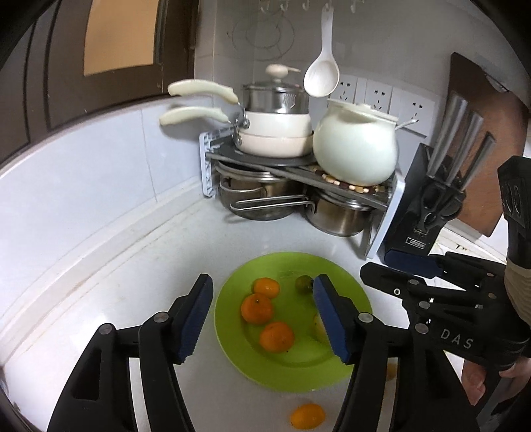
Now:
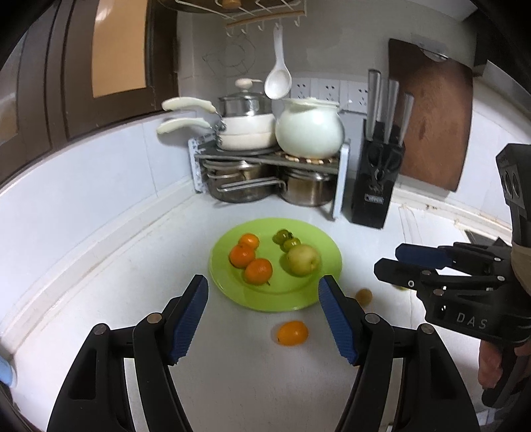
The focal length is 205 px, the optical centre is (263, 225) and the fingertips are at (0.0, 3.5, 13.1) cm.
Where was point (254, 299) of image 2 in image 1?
[265, 369]
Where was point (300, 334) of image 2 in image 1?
[315, 419]
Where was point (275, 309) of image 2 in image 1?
[290, 389]
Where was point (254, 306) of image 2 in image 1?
[266, 382]
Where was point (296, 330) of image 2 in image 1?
[312, 413]
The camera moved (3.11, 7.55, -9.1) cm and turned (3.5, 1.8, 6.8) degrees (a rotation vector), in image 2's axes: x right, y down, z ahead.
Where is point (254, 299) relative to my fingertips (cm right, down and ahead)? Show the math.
Match in image 1: (265, 369)
Lens distortion: too large to triangulate
Estimated depth ~ 26.9 cm
Right of the camera ~ -1.3 cm
Down from the camera ~ 10.2 cm
Offset = (right, down, depth) - fingertips = (-1.3, 10.2, 26.9) - (0.0, 3.5, 13.1) = (-1.3, 6.7, 13.8) cm
Would the fingertips close on that exact spot? no
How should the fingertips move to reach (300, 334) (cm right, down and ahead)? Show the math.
Match in image 1: (315, 419)
Lens distortion: too large to triangulate
Estimated depth ~ 21.4 cm
Right of the camera ~ 4.4 cm
Down from the camera ~ 12.9 cm
Offset = (right, down, depth) - fingertips = (4.4, 12.9, 21.4) - (0.0, 3.5, 13.1) = (4.4, 9.4, 8.3) cm
Would the fingertips close on that exact spot? no
